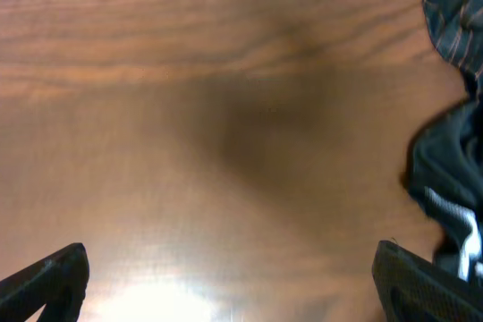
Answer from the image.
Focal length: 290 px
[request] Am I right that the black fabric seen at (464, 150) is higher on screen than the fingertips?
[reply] Yes
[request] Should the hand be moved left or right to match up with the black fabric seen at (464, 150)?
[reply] Right
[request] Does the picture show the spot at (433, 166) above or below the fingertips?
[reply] Above
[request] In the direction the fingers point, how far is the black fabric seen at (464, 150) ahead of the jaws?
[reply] 13.6 centimeters
